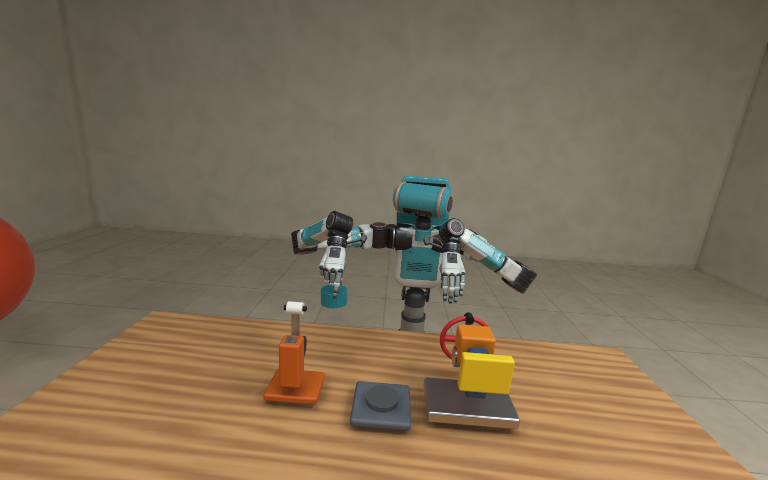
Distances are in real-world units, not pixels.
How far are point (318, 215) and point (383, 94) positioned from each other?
194.1 cm

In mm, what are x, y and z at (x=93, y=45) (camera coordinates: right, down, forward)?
(-3920, -2625, 4783)

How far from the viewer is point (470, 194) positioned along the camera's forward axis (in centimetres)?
512.3

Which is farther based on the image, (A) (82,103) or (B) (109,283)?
(A) (82,103)

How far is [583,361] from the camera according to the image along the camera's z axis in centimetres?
137.3

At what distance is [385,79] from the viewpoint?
15.592 feet

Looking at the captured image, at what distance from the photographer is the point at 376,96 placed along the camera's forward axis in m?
4.815

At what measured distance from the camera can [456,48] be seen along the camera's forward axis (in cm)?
461.7

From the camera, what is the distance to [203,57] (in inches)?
187.76

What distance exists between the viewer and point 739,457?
1977 mm

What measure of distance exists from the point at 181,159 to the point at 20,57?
1.947 m

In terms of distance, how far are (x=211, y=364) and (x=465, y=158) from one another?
4.445 metres

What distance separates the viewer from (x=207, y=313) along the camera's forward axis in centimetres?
312.5

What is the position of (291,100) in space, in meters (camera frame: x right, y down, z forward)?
(-1.271, -1.918, 4.873)

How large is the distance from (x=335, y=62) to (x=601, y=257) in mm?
4735

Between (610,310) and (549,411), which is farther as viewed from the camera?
(610,310)

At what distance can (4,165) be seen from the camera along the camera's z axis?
4.134 m

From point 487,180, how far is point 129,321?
4.434 m

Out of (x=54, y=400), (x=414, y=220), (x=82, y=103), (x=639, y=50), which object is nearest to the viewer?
(x=54, y=400)

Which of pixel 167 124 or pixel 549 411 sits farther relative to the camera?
pixel 167 124

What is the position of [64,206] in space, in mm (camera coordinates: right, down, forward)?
(-4439, -465, 4925)

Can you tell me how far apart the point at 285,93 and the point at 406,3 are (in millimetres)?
1946

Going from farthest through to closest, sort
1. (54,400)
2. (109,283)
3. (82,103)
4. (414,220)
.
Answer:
(82,103) → (109,283) → (414,220) → (54,400)
